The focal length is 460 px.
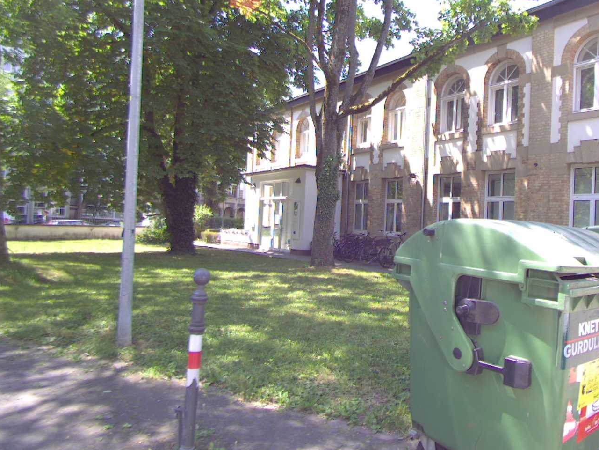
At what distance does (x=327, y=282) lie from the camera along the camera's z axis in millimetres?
9150

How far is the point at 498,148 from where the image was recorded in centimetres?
1380

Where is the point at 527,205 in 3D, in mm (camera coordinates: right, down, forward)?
(6746, -558, 12900)

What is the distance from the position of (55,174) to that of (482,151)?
13009 mm

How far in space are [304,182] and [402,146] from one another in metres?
4.67

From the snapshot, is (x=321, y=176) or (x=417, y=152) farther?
(x=417, y=152)

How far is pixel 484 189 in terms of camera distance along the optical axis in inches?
576

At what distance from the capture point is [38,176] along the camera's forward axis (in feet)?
46.1

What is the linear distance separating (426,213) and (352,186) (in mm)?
4964

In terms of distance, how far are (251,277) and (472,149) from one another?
29.7 feet

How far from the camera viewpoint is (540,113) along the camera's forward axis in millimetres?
12597

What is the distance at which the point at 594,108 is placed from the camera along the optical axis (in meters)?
11.4

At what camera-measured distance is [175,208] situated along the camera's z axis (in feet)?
55.9

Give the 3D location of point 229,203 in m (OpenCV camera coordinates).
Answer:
(-10.87, -3.35, 75.85)

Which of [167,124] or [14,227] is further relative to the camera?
[14,227]

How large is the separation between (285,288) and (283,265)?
11.0ft

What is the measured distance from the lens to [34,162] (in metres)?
14.2

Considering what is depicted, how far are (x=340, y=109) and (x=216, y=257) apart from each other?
5585mm

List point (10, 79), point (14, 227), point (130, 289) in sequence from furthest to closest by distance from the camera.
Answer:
point (14, 227), point (10, 79), point (130, 289)

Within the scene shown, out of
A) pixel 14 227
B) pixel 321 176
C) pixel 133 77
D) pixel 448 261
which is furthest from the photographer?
pixel 14 227

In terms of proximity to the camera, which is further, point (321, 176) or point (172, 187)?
point (172, 187)

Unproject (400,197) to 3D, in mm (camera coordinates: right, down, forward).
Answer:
(3975, -1011, 17629)

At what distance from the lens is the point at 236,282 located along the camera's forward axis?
9016 millimetres
